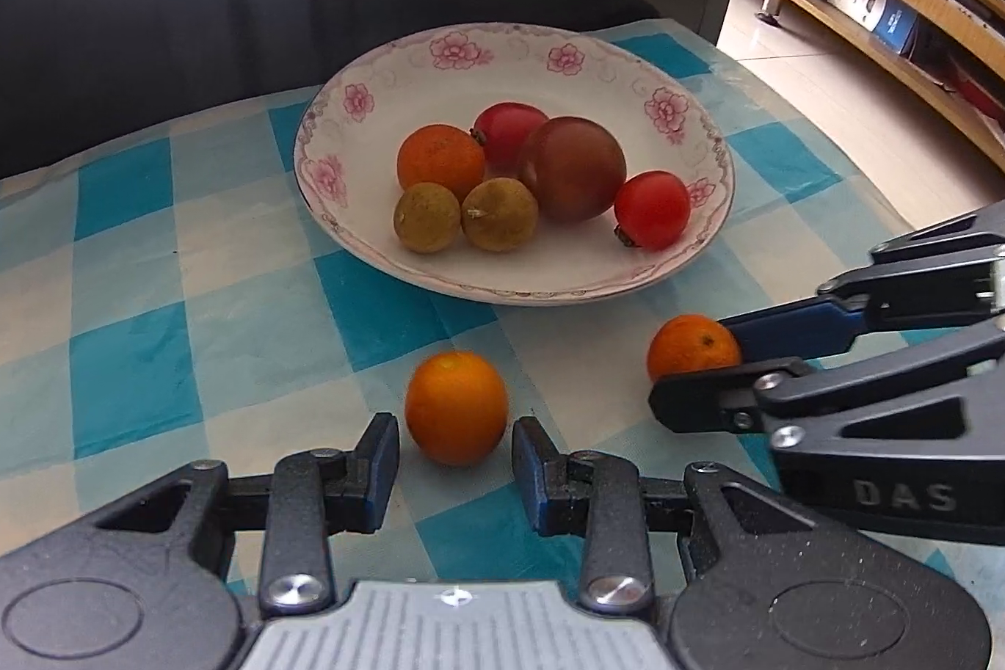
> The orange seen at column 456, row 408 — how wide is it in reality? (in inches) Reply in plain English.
To grasp the orange seen at column 456, row 408, the gripper must open about 1.1 inches.
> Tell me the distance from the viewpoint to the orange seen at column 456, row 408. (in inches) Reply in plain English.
From the lens, the orange seen at column 456, row 408 is about 5.6 inches away.
